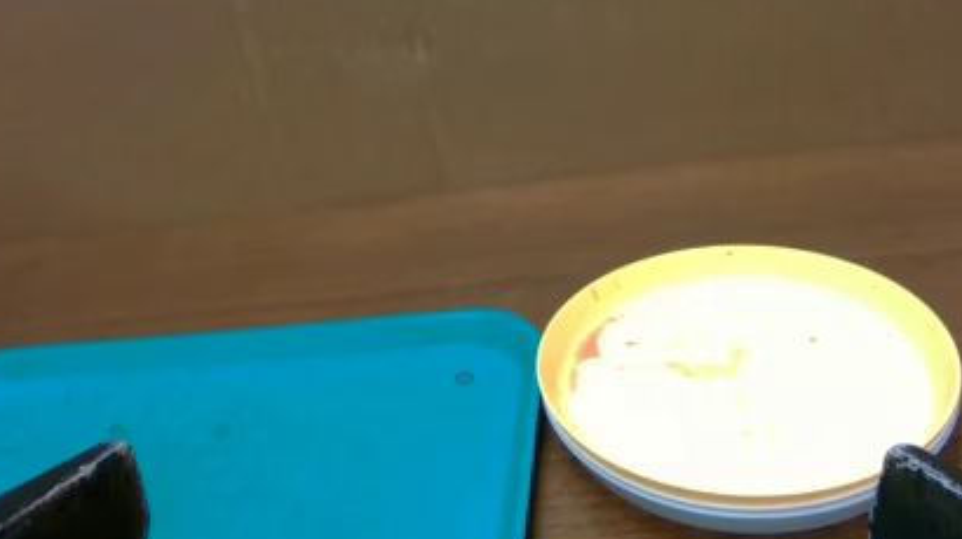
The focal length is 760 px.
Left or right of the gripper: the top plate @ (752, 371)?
right

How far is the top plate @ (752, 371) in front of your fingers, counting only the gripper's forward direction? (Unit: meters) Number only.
0.228

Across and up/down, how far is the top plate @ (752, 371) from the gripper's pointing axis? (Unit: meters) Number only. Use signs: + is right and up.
[0.117, -0.153]

